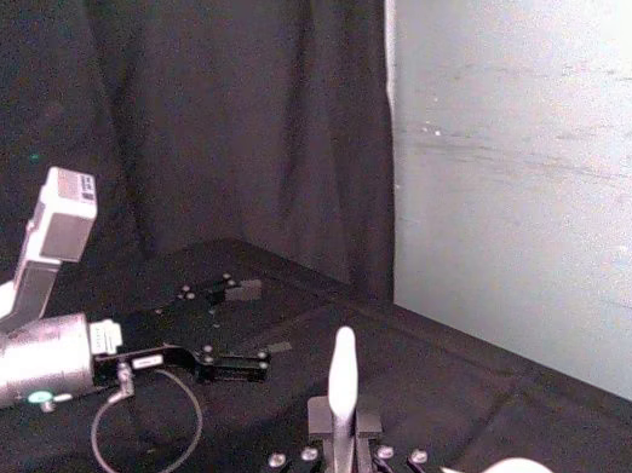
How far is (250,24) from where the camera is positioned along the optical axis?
804 millimetres

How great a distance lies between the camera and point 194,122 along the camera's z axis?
826 millimetres

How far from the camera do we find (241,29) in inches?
31.57

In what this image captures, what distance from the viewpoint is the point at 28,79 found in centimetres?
65.9

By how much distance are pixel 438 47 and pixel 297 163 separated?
0.332 metres

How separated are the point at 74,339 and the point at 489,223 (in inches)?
28.28

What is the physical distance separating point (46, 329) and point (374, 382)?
1.039 feet

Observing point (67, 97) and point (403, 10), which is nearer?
point (67, 97)

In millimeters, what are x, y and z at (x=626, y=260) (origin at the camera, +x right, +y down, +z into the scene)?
(464, 36, 714)

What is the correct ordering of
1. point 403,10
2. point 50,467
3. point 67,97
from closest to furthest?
1. point 50,467
2. point 67,97
3. point 403,10

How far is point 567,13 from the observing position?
0.676m

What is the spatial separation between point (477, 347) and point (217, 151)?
0.561 meters

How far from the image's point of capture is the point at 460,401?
470 millimetres

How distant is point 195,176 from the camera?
86.3cm

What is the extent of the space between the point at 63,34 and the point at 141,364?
53.6cm

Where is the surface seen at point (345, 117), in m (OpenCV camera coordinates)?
(0.057, -0.230, 0.922)

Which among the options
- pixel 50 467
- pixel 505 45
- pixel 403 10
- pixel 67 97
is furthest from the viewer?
pixel 403 10

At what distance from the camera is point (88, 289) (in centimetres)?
75.2

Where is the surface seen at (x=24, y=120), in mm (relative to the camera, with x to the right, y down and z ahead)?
(-418, -167, 672)

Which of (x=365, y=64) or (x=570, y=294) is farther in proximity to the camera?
(x=365, y=64)

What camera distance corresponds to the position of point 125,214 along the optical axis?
798 millimetres

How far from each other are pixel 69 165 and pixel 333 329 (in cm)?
47.6

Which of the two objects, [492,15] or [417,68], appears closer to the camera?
[492,15]
